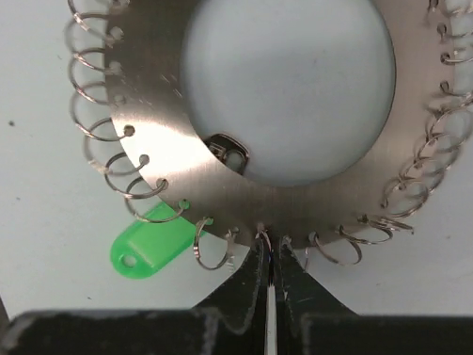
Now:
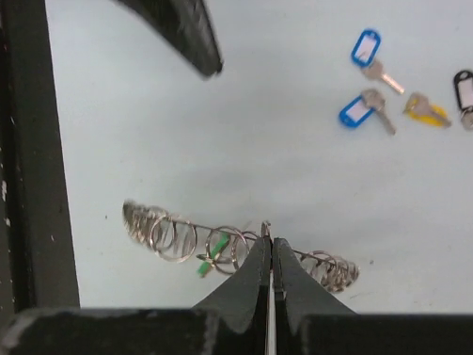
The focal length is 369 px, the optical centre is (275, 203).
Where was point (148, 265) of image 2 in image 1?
[112, 213]
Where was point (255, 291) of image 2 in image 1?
on the gripper
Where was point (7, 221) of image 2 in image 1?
out of view
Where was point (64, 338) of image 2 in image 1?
on the gripper
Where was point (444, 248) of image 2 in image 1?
out of view
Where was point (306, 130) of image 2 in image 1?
out of view
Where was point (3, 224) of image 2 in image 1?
out of view
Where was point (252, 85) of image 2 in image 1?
out of view
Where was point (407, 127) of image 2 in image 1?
out of view
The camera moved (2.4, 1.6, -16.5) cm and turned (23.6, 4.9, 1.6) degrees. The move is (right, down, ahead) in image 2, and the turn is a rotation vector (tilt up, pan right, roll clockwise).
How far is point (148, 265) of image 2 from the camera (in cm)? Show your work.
Same point in image 1: (112, 213)
Lens distortion: small
Corrected for the turn = (112, 213) rotated by (-23.6, -4.9, -1.6) degrees = (54, 387)
Disparity in y = 387 - 265 = 122 px
Pixels from centre = 387 - 203 = 184 px
Depth = (focal length · move down - pixels from centre · move ahead) / disparity = (369 · 1.6 - 184 · (-16.5)) / 122 = (590.4 - (-3036)) / 122 = 3626.4 / 122 = 29.7 cm
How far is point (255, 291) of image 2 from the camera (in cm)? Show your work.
Same point in image 1: it moves with the camera, so can't triangulate
Estimated depth ≈ 9.0 cm
